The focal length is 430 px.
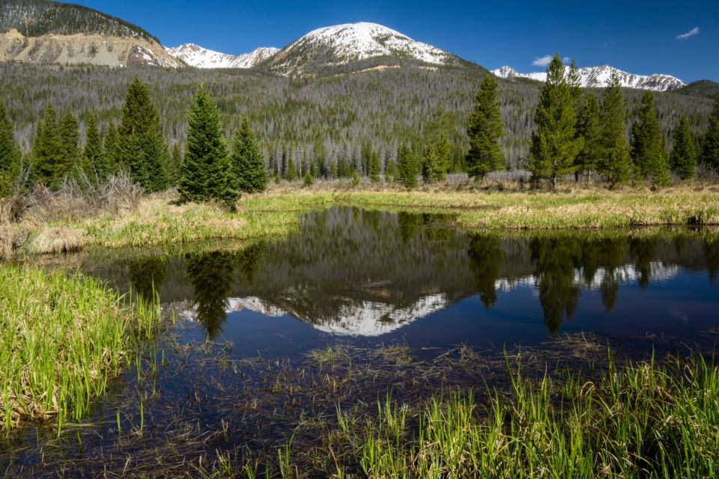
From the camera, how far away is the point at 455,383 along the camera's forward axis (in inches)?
241

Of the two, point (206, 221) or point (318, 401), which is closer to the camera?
point (318, 401)

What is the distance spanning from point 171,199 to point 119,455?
35.6 m

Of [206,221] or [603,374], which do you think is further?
[206,221]

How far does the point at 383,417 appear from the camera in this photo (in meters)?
5.23

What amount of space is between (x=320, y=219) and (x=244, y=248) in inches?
590

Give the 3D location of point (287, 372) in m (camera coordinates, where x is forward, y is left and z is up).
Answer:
(6.73, 1.13, -2.10)

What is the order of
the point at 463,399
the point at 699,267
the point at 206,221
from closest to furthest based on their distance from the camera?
the point at 463,399
the point at 699,267
the point at 206,221

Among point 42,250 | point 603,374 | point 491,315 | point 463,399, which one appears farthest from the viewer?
point 42,250

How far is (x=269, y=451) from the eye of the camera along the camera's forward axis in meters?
4.62

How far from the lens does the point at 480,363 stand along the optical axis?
6891mm

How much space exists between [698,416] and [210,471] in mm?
4567

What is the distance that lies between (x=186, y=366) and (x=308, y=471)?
366 cm

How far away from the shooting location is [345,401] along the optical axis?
566 cm

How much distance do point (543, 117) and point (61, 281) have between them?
41160 mm

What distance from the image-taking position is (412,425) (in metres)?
4.99

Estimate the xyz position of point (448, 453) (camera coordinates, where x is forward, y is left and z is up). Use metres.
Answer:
(3.84, -0.80, -1.94)

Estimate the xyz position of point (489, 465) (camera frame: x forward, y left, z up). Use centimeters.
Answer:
(373, -114, -198)

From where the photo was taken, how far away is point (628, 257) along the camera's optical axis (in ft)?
52.6

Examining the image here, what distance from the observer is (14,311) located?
6.73 metres

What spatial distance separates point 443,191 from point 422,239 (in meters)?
30.3

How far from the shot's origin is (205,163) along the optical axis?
103ft

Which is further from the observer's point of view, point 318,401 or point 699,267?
point 699,267
